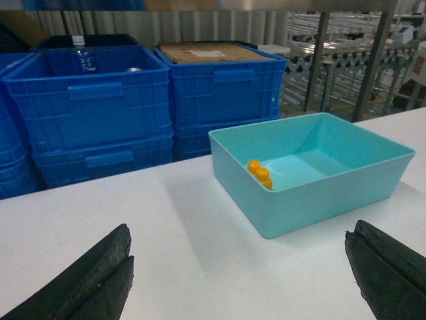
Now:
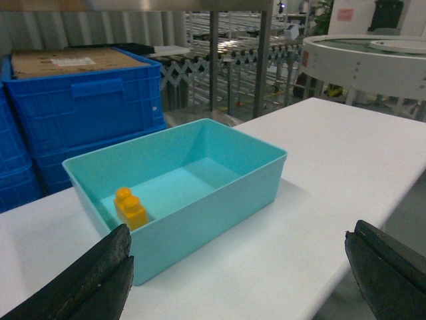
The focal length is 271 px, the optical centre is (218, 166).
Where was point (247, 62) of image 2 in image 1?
[348, 65]
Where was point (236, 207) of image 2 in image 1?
[358, 192]
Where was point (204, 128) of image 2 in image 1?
[320, 121]
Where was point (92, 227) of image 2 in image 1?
[222, 187]
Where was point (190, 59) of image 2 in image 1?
[290, 58]
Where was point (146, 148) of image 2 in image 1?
[270, 131]
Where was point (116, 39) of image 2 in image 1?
[221, 37]
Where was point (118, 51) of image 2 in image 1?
[240, 47]
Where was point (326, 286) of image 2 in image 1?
out of view
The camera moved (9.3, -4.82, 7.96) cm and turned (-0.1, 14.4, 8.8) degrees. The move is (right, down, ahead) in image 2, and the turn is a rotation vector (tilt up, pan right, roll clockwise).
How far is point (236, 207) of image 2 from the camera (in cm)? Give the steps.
In image 1: (358, 192)
Lens distortion: small
With the camera's turn undone = (358, 192) rotated by (0.1, -14.4, -8.8) degrees = (282, 174)
Parallax in x = 282 − 236 = 46 px
Pixels from centre = 282 − 218 = 64 px
Depth = (focal length × move right − pixels from centre × move ahead) / parallax = (271 × 9.3 − 64 × 7.96) / 46 = (2520.3 − 509.44) / 46 = 2010.86 / 46 = 43.7 cm
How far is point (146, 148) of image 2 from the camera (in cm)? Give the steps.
In image 1: (270, 131)
Lens distortion: small
With the camera's turn undone = (270, 131) rotated by (0.1, -14.4, -8.8) degrees = (196, 129)
Parallax in x = 196 − 146 = 50 px
Pixels from centre = 196 − 218 = -22 px
Depth = (focal length × move right − pixels from centre × move ahead) / parallax = (271 × 9.3 − (-22) × 7.96) / 50 = (2520.3 − (-175.12)) / 50 = 2695.42 / 50 = 53.9 cm
